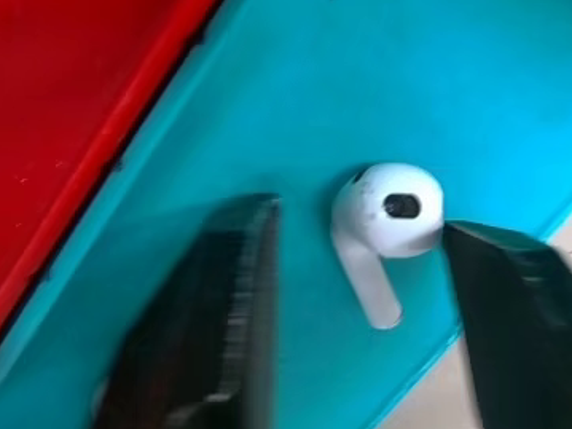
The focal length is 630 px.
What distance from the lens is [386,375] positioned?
0.405 ft

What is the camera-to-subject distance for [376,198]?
0.325ft

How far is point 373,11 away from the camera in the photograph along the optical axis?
3.91 inches

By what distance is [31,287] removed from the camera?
0.280ft

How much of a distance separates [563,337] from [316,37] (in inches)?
2.28

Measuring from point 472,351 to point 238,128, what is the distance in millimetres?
50

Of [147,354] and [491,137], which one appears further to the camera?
[491,137]

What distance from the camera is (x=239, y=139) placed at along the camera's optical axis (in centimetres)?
10.4

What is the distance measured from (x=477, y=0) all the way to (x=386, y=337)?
63mm

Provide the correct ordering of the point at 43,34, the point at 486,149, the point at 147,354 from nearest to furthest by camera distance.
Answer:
the point at 147,354 < the point at 43,34 < the point at 486,149

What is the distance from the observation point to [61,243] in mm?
85

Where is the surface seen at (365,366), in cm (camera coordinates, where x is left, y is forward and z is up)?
(-1.6, 12.2, -2.9)

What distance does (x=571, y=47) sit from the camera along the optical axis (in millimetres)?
108

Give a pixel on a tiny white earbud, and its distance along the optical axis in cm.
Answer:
(381, 227), 9.6 cm

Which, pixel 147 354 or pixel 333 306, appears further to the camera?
pixel 333 306

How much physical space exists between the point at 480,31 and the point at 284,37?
0.034 metres

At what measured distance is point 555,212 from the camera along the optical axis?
121 mm

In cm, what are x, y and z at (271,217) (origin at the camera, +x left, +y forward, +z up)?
(0.2, 8.5, 0.0)
